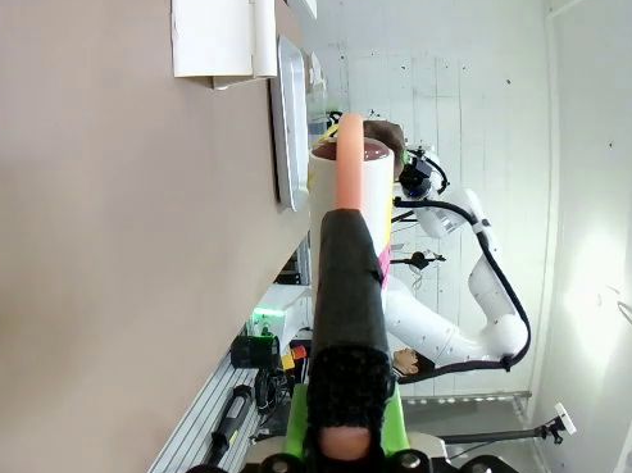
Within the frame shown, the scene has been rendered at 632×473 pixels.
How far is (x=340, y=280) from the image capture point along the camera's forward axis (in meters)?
0.131

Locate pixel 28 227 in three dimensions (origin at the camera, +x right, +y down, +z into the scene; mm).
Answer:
(-168, -7, 237)

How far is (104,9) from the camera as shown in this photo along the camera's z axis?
0.305 metres

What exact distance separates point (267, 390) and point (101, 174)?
1.010 meters

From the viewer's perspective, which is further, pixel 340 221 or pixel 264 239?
pixel 264 239

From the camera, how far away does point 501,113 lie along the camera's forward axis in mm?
3642

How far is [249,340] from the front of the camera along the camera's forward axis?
1053 mm

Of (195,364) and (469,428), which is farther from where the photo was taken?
(469,428)

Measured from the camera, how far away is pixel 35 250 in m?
0.242

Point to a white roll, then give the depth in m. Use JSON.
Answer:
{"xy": [263, 31], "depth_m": 0.458}

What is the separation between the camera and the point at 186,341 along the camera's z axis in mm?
459

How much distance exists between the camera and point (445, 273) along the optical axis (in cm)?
392.4

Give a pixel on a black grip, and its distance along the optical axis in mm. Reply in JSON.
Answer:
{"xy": [349, 291], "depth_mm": 125}

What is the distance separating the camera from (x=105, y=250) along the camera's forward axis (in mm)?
322

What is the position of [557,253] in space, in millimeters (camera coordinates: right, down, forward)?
(2058, 123, 3615)

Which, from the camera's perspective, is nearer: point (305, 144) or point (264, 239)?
point (264, 239)

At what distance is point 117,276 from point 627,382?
2976 mm

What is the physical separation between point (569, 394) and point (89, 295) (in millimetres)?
3764

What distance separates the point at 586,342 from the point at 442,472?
3523 mm
